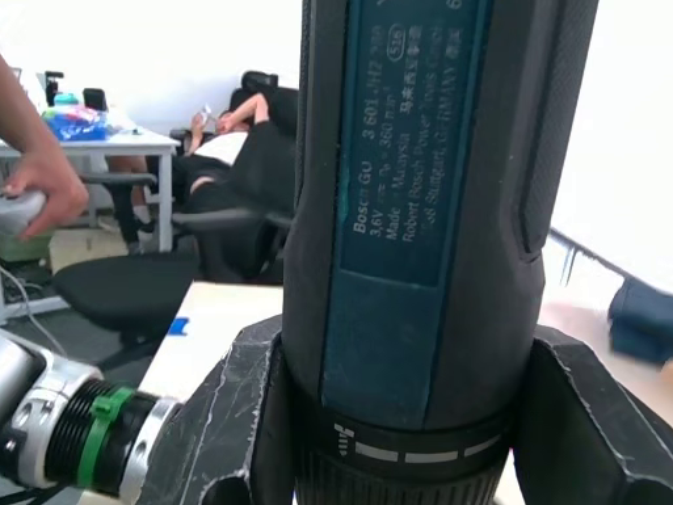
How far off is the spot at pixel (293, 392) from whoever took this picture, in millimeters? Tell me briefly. The range from the camera to the spot at pixel (293, 392) is 77 mm.
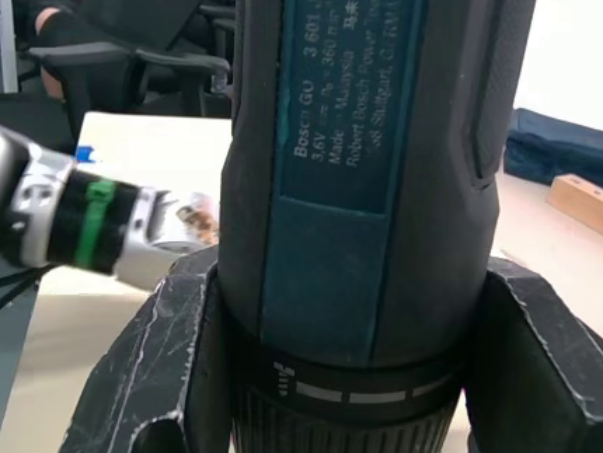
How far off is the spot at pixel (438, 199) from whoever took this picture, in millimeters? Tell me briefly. The range from the camera to the spot at pixel (438, 199) is 61 mm.
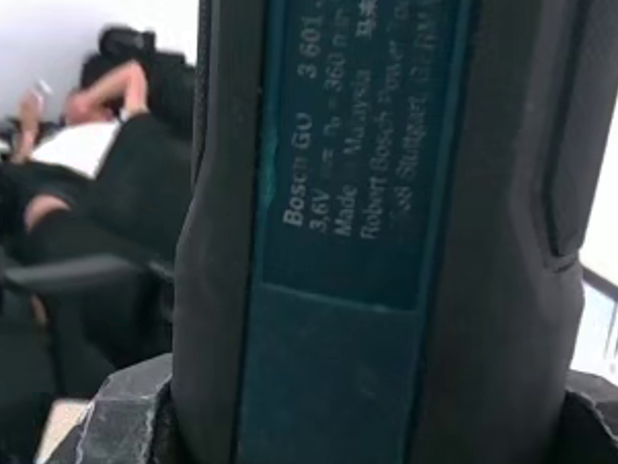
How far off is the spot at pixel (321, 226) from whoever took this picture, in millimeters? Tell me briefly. The range from the camera to the spot at pixel (321, 226) is 63 mm.
